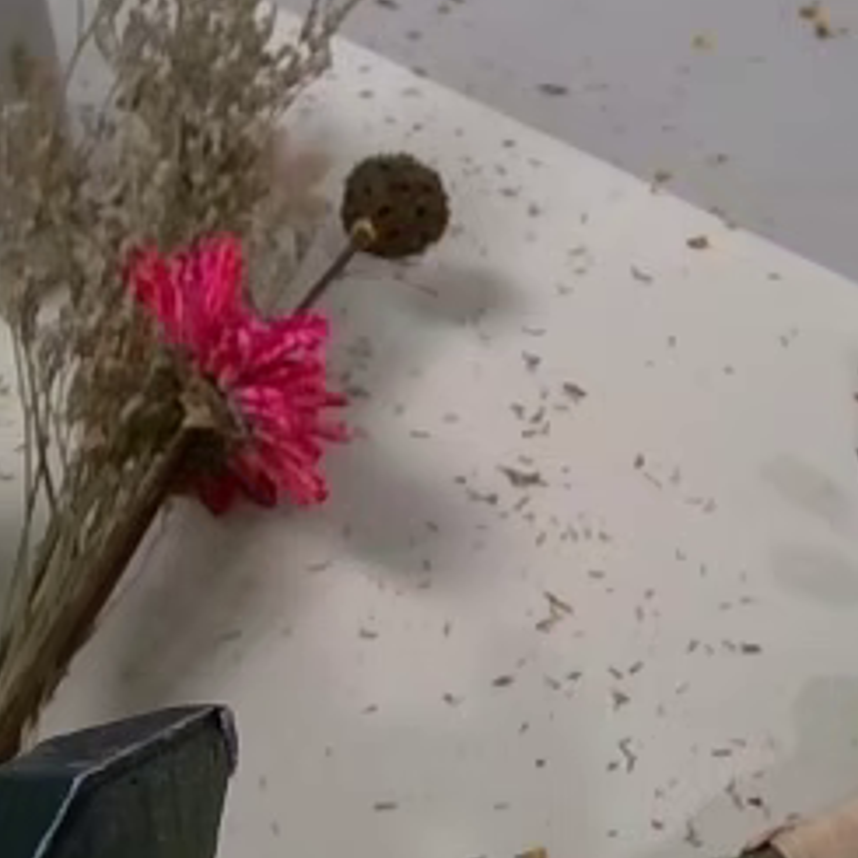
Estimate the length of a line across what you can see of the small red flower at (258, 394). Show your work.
Physical size ~ 5.5 cm
Edges: (209, 240), (294, 504)
Size in the image = sqrt((294 - 209)**2 + (504 - 240)**2) = 277 px
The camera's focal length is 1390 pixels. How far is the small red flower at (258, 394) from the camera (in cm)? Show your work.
Distance = focal length * physical size / size in the image = 1390 * 5.5 / 277 = 27.6 cm
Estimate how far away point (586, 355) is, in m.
0.368
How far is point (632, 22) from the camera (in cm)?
49.0
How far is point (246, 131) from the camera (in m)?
0.339
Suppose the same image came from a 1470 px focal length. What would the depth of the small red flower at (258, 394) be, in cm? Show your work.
Distance = focal length * physical size / size in the image = 1470 * 5.5 / 277 = 29.2 cm
